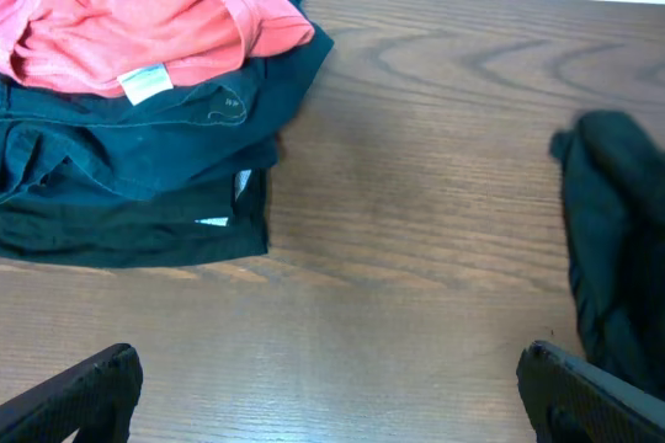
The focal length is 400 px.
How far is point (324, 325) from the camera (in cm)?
35.0
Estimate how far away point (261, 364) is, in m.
0.338
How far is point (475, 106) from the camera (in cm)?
42.3
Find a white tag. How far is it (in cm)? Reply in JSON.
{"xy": [144, 81], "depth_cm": 28.5}
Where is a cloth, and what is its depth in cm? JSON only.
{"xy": [59, 43], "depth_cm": 28.3}
